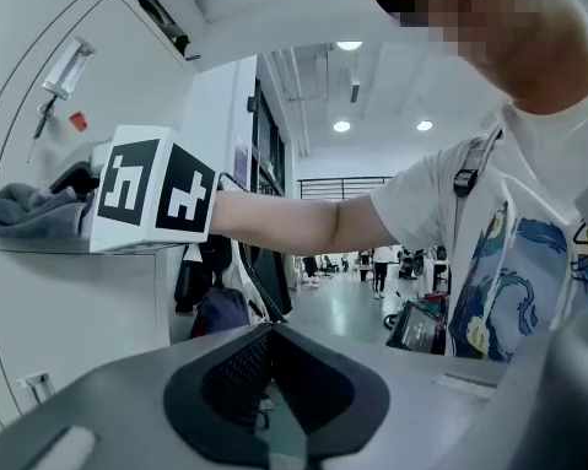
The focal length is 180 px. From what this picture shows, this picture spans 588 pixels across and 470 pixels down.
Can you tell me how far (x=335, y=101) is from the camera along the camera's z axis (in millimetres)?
4430

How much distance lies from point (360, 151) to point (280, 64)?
402.5 cm

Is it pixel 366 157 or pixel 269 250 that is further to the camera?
pixel 366 157

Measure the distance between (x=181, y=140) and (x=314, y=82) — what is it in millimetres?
5323

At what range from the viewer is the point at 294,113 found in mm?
4643

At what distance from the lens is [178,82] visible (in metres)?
0.302

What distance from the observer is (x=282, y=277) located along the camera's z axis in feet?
3.924

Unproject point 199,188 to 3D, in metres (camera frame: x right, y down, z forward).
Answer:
(-0.067, -0.034, 0.119)

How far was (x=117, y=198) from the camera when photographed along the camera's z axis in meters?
0.083

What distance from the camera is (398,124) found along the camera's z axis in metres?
5.117

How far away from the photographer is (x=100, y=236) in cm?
8.5

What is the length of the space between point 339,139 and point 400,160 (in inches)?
87.83

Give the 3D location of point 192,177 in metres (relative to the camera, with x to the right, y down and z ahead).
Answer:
(-0.067, -0.039, 0.109)

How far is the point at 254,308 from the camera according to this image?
0.863 meters

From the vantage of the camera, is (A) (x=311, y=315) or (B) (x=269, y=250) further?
(A) (x=311, y=315)

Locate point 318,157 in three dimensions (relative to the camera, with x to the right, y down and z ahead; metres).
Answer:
(0.901, -2.739, 6.314)

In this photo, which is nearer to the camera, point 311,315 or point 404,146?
point 311,315

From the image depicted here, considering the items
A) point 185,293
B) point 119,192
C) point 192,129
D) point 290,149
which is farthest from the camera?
point 290,149

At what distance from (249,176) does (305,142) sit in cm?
475.2

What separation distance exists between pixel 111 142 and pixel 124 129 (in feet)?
0.052

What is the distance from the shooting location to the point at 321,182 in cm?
637.0

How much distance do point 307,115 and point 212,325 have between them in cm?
594.4

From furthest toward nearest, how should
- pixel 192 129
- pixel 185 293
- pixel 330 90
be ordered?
pixel 330 90
pixel 192 129
pixel 185 293
